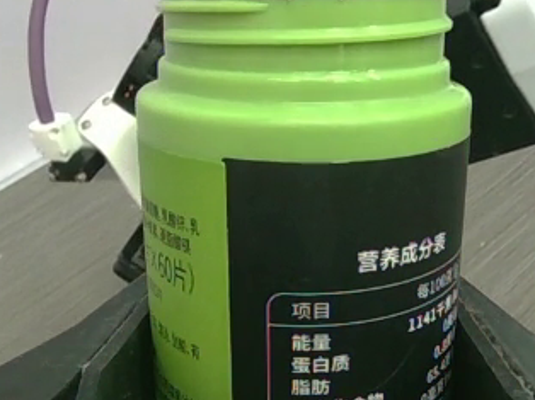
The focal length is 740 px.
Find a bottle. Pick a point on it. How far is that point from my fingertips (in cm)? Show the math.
Where the fingertips would meet: pixel (298, 287), depth: about 14.9 cm
Bottle: pixel (302, 109), depth: about 9.2 cm
Ahead = object depth - fingertip depth = 9.2 - 14.9 = -5.7 cm
Right of the fingertips: about 0.2 cm
Down from the fingertips: about -2.9 cm
Straight-line distance = sqrt(ahead^2 + right^2 + down^2) = sqrt((-5.7)^2 + 0.2^2 + (-2.9)^2) = 6.4 cm
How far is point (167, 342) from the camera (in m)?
0.11
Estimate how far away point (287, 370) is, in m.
0.10
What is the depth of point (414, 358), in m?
0.10
